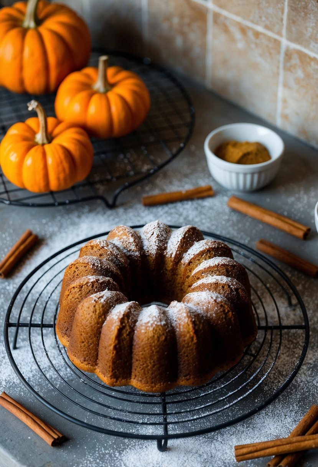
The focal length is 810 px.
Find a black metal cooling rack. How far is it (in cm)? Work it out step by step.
Location: (170, 405)
Edge pixels: (11, 361), (305, 354)
Size in the image = sqrt((305 - 11)^2 + (361 - 354)^2) = 294 px
True size ≈ 28.9 cm
Depth = focal length * true size / size in the image = 810 * 28.9 / 294 = 79.6 cm
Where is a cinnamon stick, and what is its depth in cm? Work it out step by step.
Location: (269, 217)
Edge pixels: (228, 200), (307, 233)
Size in the image = sqrt((307 - 228)^2 + (233 - 200)^2) = 86 px
True size ≈ 10.0 cm
Depth = focal length * true size / size in the image = 810 * 10.0 / 86 = 94.2 cm
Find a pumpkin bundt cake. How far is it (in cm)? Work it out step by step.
Location: (155, 328)
Edge pixels: (60, 309), (250, 307)
Size in the image = sqrt((250 - 60)^2 + (309 - 307)^2) = 190 px
True size ≈ 17.8 cm
Depth = focal length * true size / size in the image = 810 * 17.8 / 190 = 75.9 cm
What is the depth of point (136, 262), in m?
0.815
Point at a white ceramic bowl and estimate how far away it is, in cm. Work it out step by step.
Location: (243, 171)
Edge pixels: (206, 157), (281, 156)
Size in the image = sqrt((281 - 206)^2 + (157 - 156)^2) = 75 px
True size ≈ 9.0 cm
Depth = focal length * true size / size in the image = 810 * 9.0 / 75 = 97.2 cm
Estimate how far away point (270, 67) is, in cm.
103.0
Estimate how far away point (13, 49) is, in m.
1.030
